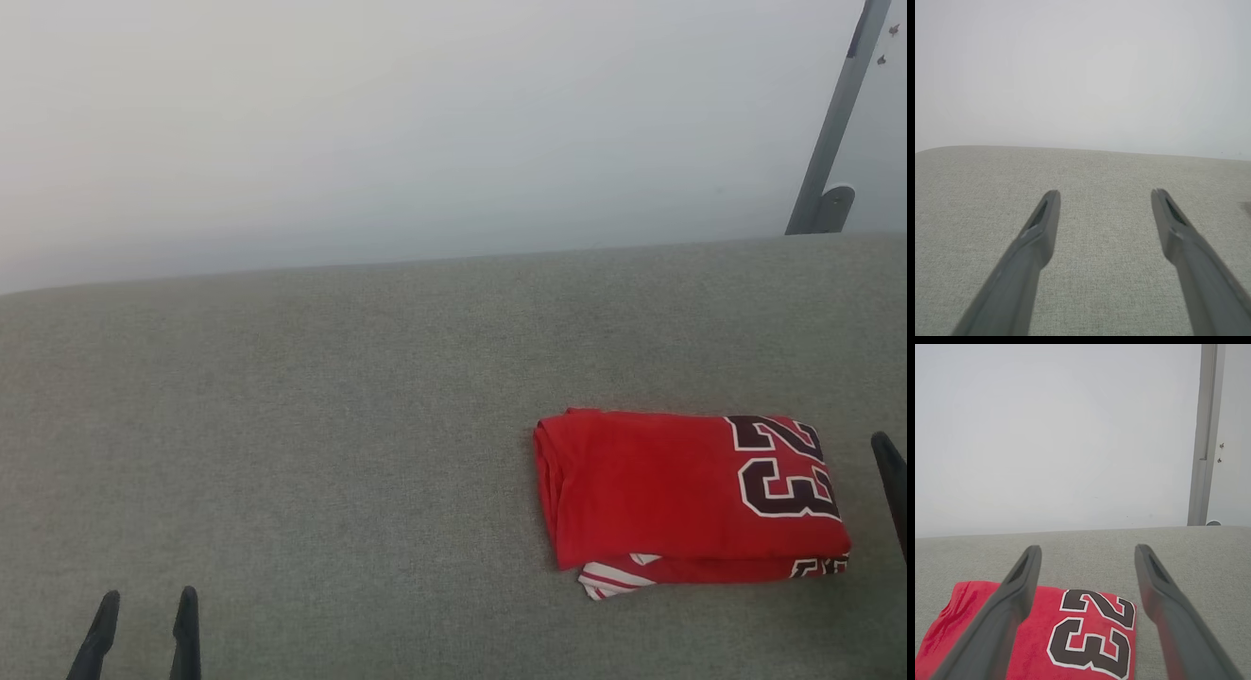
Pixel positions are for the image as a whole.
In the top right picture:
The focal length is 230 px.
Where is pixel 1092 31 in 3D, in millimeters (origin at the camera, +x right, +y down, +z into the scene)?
(25, -354, 581)

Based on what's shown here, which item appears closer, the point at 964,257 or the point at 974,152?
the point at 964,257

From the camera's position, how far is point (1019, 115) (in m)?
0.70

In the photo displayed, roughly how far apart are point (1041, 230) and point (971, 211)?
282 mm

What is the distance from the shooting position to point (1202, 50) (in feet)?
1.99

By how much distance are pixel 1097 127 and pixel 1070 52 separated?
0.741 ft

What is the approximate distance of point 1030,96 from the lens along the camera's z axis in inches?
26.27

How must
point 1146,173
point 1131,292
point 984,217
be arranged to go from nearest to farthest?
point 1131,292 < point 984,217 < point 1146,173

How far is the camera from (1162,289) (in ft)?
0.76

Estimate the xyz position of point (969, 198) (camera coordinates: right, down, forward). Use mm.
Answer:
(-166, 44, 353)

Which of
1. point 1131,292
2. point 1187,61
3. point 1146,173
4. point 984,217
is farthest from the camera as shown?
point 1187,61

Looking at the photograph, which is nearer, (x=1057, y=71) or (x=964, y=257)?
(x=964, y=257)

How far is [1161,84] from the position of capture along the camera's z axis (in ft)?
2.15

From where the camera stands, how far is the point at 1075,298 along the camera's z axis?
0.22m

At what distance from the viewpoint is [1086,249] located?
27.0cm

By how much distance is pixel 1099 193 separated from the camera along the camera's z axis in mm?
363

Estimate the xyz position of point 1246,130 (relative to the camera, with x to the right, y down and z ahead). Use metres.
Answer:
(0.568, -0.129, 0.740)

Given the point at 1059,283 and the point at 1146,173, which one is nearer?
the point at 1059,283

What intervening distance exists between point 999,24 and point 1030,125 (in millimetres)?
269

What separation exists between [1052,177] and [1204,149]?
0.61 m

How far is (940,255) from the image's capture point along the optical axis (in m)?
0.26

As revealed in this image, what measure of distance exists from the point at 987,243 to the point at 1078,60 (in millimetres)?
521

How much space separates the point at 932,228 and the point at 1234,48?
0.81 meters
